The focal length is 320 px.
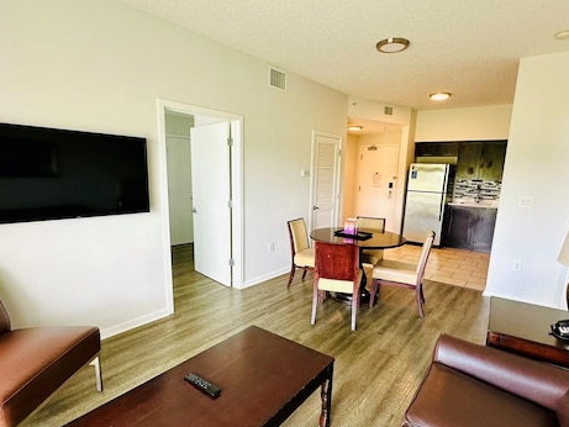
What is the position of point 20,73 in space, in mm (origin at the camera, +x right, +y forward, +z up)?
(-1717, 2175, 902)

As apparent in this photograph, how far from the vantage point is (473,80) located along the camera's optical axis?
171 inches

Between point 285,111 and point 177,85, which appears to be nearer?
point 177,85

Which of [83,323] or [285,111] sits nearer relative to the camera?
[83,323]

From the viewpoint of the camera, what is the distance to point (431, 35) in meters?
3.00

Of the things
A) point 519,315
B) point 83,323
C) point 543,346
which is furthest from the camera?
point 83,323

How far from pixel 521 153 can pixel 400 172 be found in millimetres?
3125

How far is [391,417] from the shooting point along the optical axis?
6.13ft

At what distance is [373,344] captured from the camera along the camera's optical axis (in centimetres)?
270

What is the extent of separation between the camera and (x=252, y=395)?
56.7 inches

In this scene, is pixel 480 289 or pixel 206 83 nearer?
pixel 206 83

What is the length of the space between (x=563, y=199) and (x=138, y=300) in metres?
4.43

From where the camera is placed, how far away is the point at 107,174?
259cm

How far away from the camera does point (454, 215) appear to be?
6.25m

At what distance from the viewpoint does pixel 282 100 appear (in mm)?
4143

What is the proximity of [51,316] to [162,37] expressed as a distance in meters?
2.45

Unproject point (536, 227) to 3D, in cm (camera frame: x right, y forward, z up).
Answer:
(280, 352, -17)

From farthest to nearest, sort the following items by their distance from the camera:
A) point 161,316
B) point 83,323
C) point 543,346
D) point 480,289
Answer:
point 480,289 > point 161,316 > point 83,323 > point 543,346

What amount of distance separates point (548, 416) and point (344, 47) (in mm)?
3306

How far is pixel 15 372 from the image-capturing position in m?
1.55

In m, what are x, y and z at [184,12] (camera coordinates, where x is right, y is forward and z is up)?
(-0.83, 2.77, 1.65)

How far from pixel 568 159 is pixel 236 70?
3626mm

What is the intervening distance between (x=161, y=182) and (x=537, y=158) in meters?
3.94
